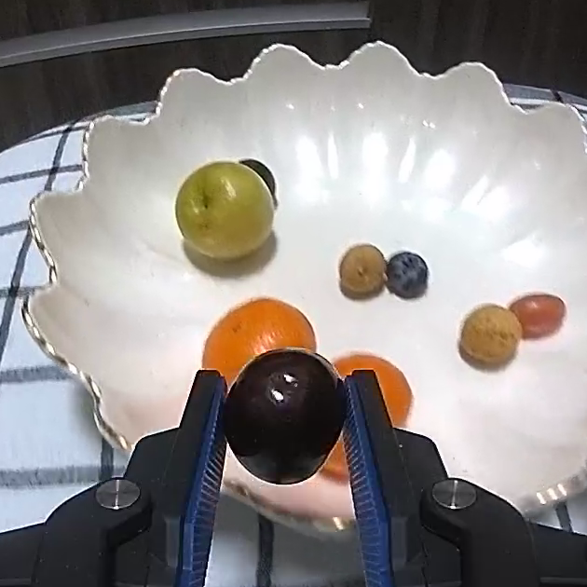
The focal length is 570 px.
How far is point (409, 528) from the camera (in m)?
0.069
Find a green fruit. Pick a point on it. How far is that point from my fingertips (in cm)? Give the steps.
Where the fingertips would meet: pixel (283, 391), depth ≈ 13.1 cm
Green fruit: pixel (224, 210), depth ≈ 26.1 cm
Forward = object depth - fingertip depth = 26.1 - 13.1 = 13.0 cm
Right of the fingertips ≈ -2.7 cm
Down from the fingertips ≈ -5.0 cm
Total distance = sqrt(forward^2 + right^2 + down^2) = sqrt(13.0^2 + (-2.7)^2 + (-5.0)^2) = 14.2 cm
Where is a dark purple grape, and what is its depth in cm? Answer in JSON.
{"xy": [284, 416], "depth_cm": 10.6}
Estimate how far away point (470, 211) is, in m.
0.310
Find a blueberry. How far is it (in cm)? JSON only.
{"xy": [408, 275], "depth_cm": 26.4}
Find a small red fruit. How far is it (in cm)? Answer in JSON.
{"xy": [536, 314], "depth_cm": 24.2}
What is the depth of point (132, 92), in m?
0.749
